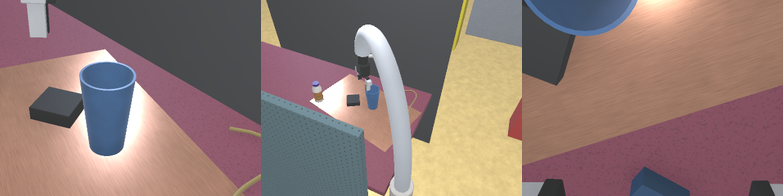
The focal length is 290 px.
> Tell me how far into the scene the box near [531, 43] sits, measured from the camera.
It's roughly 27.0 centimeters from the lens.
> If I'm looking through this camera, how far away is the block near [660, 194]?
I'd say 34.2 centimeters.
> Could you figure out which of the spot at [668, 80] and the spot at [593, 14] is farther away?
the spot at [668, 80]
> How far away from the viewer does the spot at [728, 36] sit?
Roughly 28.1 centimeters.
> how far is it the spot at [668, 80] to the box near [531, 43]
It's about 13.8 centimeters.
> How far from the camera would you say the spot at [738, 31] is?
Close to 27.8 centimeters.
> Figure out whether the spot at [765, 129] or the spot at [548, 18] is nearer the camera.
I'd say the spot at [548, 18].
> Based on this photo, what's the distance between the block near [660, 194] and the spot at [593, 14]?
About 23.2 centimeters apart.
